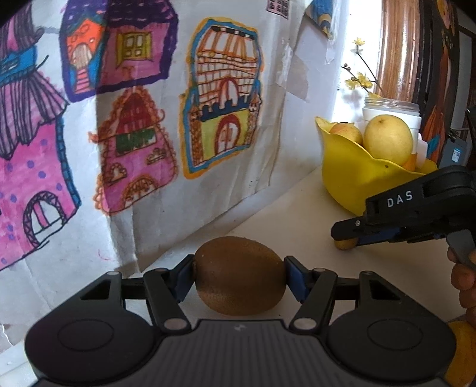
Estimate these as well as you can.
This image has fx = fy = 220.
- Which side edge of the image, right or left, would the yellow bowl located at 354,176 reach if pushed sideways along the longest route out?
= left
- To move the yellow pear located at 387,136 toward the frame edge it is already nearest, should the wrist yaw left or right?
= left
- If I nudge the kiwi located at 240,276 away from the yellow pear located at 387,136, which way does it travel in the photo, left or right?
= left
